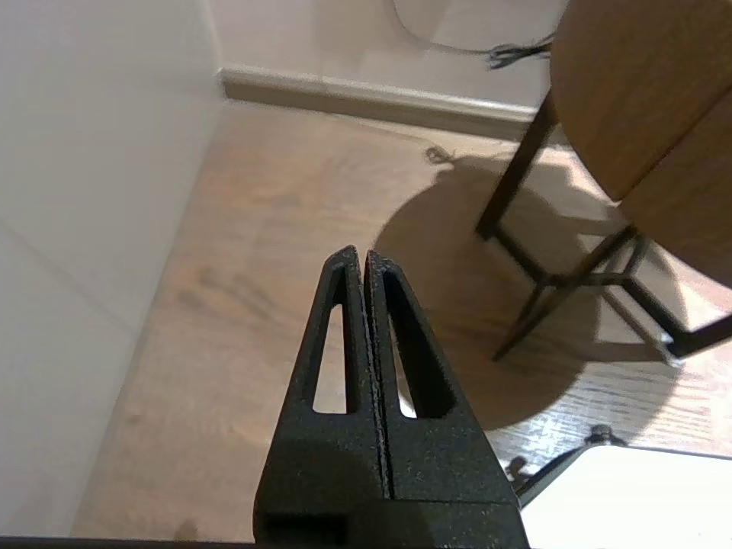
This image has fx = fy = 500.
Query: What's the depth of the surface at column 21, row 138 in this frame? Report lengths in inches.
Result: 16.4 inches
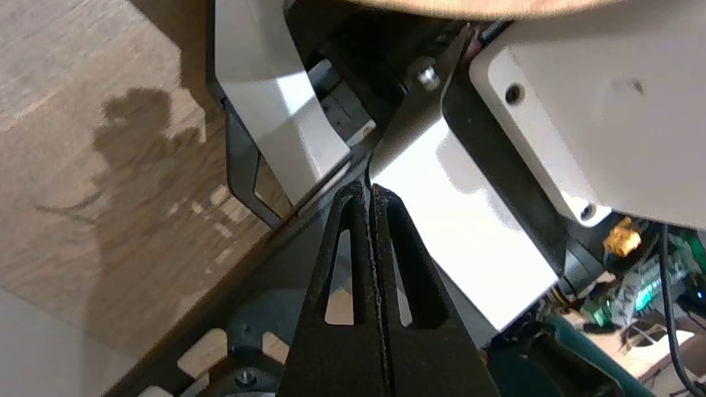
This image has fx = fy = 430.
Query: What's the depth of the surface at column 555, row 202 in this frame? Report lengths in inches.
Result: 11.2 inches
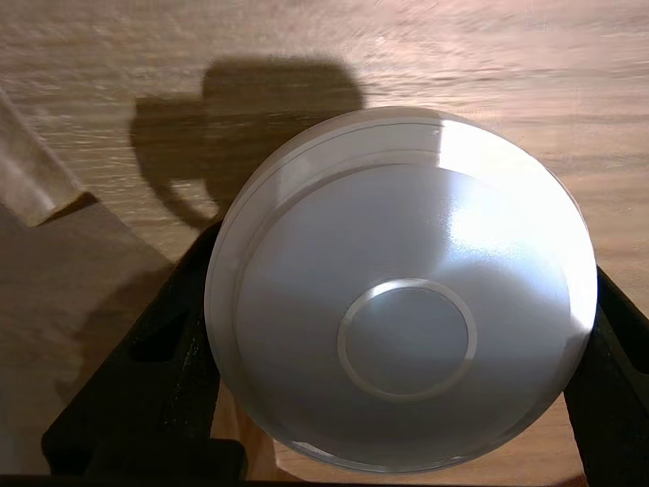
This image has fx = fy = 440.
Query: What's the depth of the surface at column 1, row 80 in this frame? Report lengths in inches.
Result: 5.5 inches
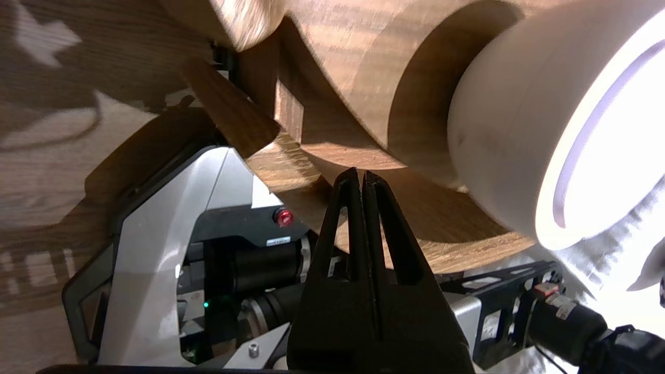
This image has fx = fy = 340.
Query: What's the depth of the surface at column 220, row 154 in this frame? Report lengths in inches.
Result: 17.9 inches
